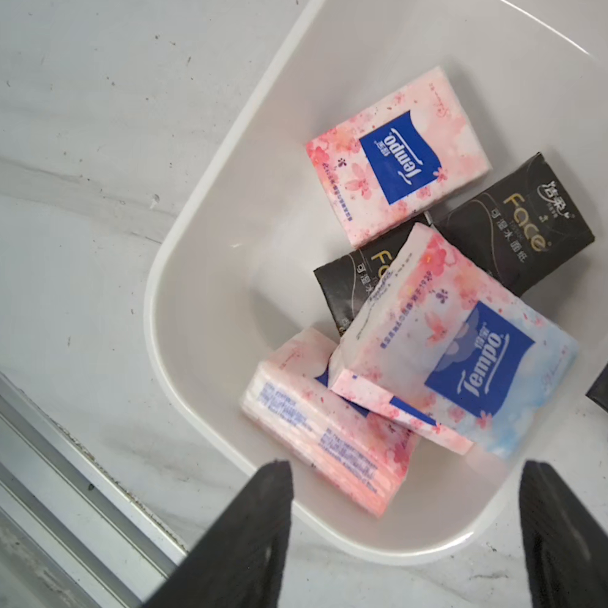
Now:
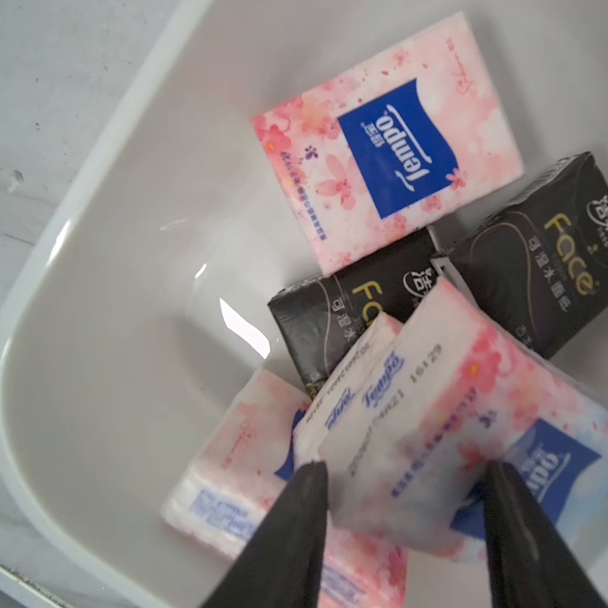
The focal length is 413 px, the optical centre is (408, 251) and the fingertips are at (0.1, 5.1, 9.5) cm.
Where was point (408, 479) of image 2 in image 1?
[391, 336]
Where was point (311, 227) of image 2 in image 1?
[342, 212]
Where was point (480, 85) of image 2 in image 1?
[453, 111]
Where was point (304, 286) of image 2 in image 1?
[338, 258]
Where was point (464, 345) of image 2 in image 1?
[423, 246]
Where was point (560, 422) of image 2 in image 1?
[495, 307]
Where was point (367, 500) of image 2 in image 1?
[365, 350]
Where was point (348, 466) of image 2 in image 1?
[356, 335]
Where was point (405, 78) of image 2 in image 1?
[403, 110]
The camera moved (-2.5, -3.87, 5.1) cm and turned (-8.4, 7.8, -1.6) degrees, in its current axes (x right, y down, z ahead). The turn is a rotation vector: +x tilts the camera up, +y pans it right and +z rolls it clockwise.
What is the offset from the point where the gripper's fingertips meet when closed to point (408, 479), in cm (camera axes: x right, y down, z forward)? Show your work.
Same point in image 1: (391, 336)
Lens distortion: small
Without the rotation = (391, 336) rotated by (8.4, -7.8, 1.6) degrees = (333, 274)
Shift in y = 274 − 479 = -205 px
Pixels from centre = 274 − 251 = 23 px
Depth = (focal length × move down − pixels from centre × move ahead) / shift = (413 × (-3.87) − 23 × 5.1) / (-205) = (-1598.31 − 117.3) / (-205) = -1715.61 / (-205) = 8.4 cm
Right of the camera ≈ 0.0 cm
Down from the camera ≈ 4.3 cm
From the fingertips = (right, down, depth) − fingertips = (0.0, 4.3, 8.4) − (0.1, 5.1, 9.5) = (-0.1, -0.8, -1.1) cm
Between the fingers? maybe
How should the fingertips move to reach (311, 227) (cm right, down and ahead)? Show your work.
Same point in image 1: (342, 212)
Lens distortion: small
Without the rotation = (342, 212) rotated by (8.4, -7.8, 1.6) degrees = (282, 144)
Shift in y = 144 − 227 = -83 px
Pixels from centre = 144 − 251 = -107 px
Depth = (focal length × move down − pixels from centre × move ahead) / shift = (413 × (-3.87) − (-107) × 5.1) / (-83) = (-1598.31 − (-545.7)) / (-83) = -1052.61 / (-83) = 12.7 cm
Right of the camera = (x − centre x) × depth / focal length = (311 − 408) × 12.7 / 413 = -3.0 cm
Down from the camera = (y − centre y) × depth / focal length = (227 − 251) × 12.7 / 413 = -0.7 cm
From the fingertips = (right, down, depth) − fingertips = (-3.0, -0.7, 12.7) − (0.1, 5.1, 9.5) = (-3.1, -5.8, 3.2) cm
Between the fingers? no
